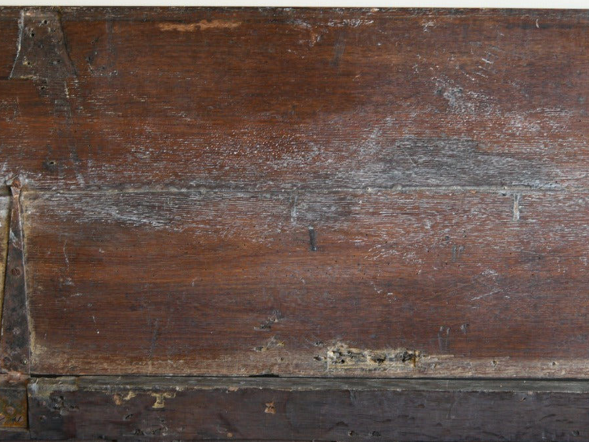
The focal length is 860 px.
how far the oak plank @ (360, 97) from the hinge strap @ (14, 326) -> Approx. 53.1 centimeters.
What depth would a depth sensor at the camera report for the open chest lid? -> Approx. 109.0 centimeters.
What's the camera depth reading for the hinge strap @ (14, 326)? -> Approx. 110.5 centimeters.
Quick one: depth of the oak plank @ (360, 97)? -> Approx. 107.3 centimeters.
